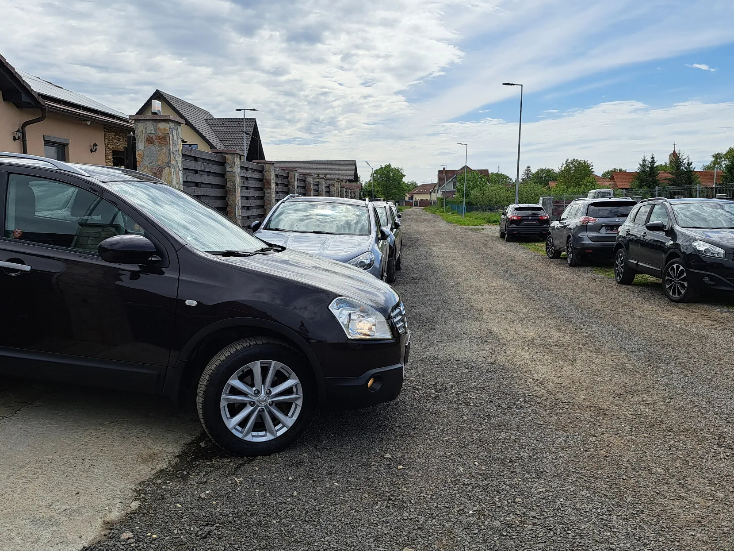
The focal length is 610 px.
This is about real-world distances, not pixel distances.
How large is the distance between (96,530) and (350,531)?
1190 millimetres

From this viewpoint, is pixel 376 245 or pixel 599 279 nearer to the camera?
pixel 376 245

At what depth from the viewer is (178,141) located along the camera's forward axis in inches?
371

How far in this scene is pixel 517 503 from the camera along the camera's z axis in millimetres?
3198

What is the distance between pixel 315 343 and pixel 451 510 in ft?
4.05

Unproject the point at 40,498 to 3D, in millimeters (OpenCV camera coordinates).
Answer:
(-1659, 1136, 3078)

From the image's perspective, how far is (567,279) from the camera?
43.6 feet

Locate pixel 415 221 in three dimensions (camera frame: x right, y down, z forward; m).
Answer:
(4.37, -4.83, 55.42)

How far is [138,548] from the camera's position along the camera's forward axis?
271 cm

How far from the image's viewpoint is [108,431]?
399cm

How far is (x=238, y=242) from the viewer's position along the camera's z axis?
472 centimetres

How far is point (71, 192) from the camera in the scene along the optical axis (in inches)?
159

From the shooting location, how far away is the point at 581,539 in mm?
2859

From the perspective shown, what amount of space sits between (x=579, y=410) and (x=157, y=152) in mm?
7076

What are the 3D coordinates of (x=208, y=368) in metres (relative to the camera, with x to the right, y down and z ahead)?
(-0.95, 0.56, 3.67)

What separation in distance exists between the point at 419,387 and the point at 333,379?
1.62 meters

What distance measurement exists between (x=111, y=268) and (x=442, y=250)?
1827 cm

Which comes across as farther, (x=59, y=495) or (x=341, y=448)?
(x=341, y=448)

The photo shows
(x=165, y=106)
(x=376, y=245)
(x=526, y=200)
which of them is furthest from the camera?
(x=526, y=200)

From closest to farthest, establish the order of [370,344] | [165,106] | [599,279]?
[370,344] → [599,279] → [165,106]

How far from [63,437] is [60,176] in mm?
1700

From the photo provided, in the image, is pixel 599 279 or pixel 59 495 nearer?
pixel 59 495

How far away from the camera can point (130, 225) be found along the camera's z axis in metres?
3.95
